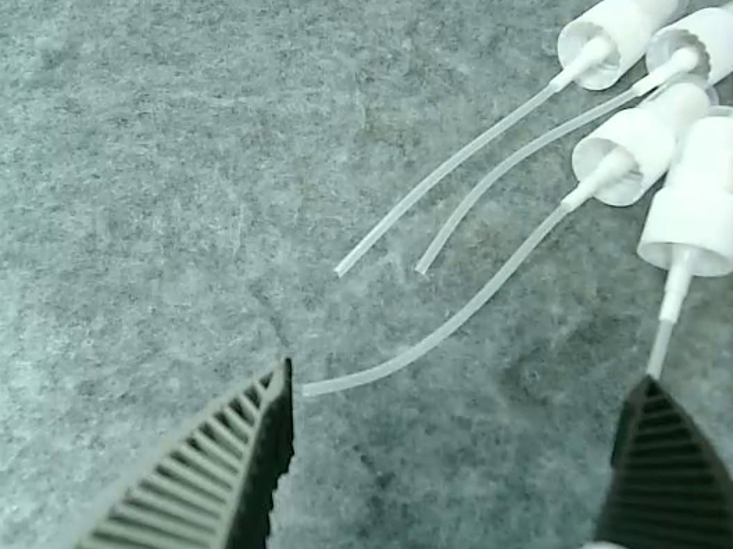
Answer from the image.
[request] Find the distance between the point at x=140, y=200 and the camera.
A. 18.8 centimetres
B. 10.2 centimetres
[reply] A
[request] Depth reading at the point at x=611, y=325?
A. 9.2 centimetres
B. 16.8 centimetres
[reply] B
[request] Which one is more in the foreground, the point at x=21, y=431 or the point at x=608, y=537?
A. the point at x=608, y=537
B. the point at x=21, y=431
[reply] A
